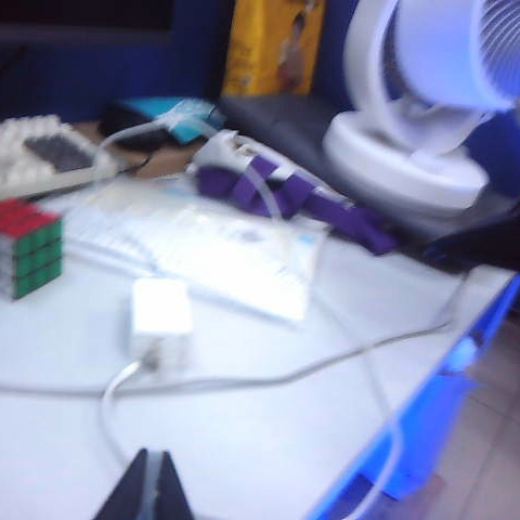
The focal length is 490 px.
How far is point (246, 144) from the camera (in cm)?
64.8
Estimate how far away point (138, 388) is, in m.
0.336
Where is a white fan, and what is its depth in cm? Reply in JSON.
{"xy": [466, 54], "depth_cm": 48.4}
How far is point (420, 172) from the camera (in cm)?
56.5
